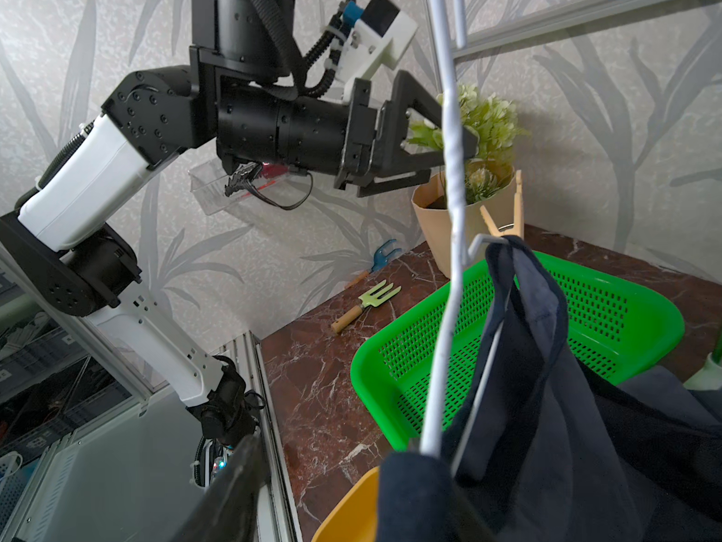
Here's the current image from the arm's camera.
Which is at less depth: the surface at (x=20, y=204) or the surface at (x=33, y=52)? -> the surface at (x=20, y=204)
depth from camera for the surface at (x=494, y=193)
No need to be exact. Write numbers in words. -> six hundred three millimetres
Tell me the distance from the viewpoint to the surface at (x=227, y=346). No need to be exact. Write numbers in words. -> eight hundred ten millimetres
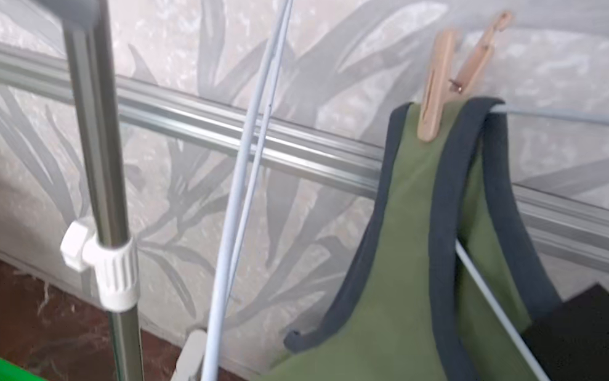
Which is at less depth: the surface at (x=210, y=103) or the surface at (x=334, y=278)? -> the surface at (x=210, y=103)
depth from camera for the surface at (x=129, y=55)
No need to be exact. Write numbers in words. -> three hundred ninety-nine millimetres
Tell me the distance from the viewpoint to the surface at (x=5, y=171). No need to be exact. Write numbers in words. -> five hundred forty millimetres
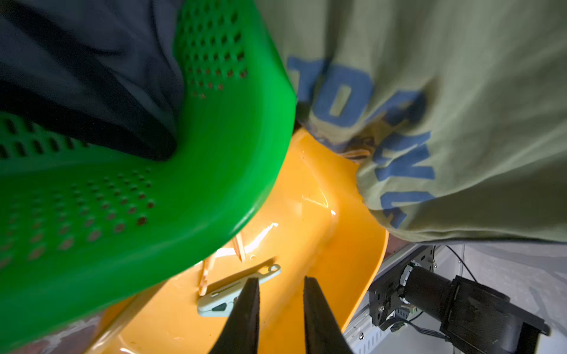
Which is at less depth: the surface at (x=445, y=76) or the surface at (x=472, y=300)? -> the surface at (x=445, y=76)
depth from camera for the surface at (x=163, y=77)
No need to be exact. Write numbers in words. -> one hundred twenty-eight millimetres
Tell me the distance from the viewpoint to the surface at (x=430, y=215). No need to be exact. Write numbers in words. -> one hundred two millimetres
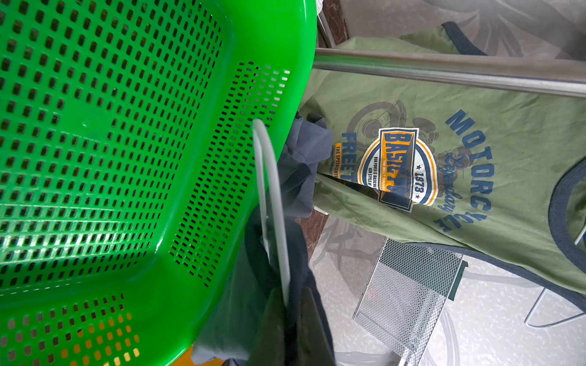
Which is at less depth: the surface at (x=303, y=212) or the surface at (x=127, y=258)? -> the surface at (x=127, y=258)
depth from camera for the surface at (x=503, y=329)
No need to be exact. Write numbers in words. -> five hundred thirty-nine millimetres
Tell me the distance from the viewpoint to the surface at (x=173, y=227). No need to be exact. Write numbers in words. -> two hundred fifty-one millimetres
